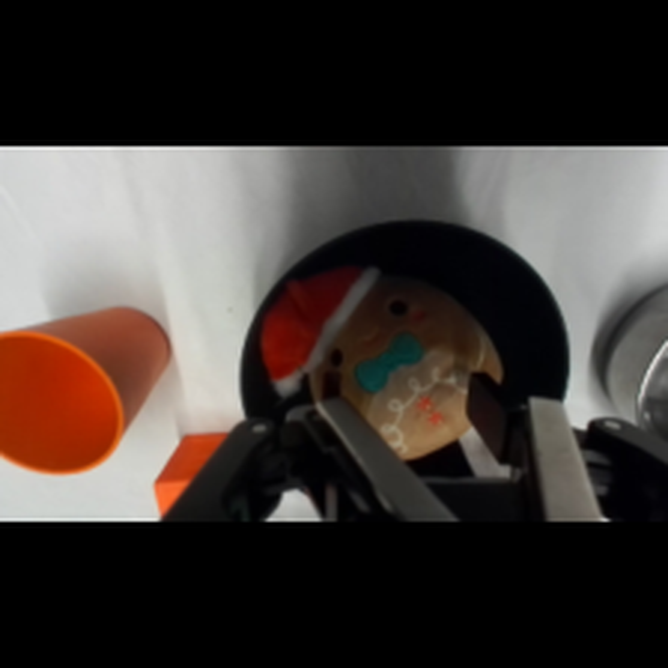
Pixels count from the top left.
The black bowl at (523,305) is how far from the camera? [cm] Format: JSON
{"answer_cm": 19.2}
Which of the surface at (493,249) and the surface at (240,418) is the camera farther from? Format: JSON
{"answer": "surface at (240,418)"}
How far off is the surface at (249,201) from whoever took this picture? [cm] Format: JSON
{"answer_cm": 21.8}
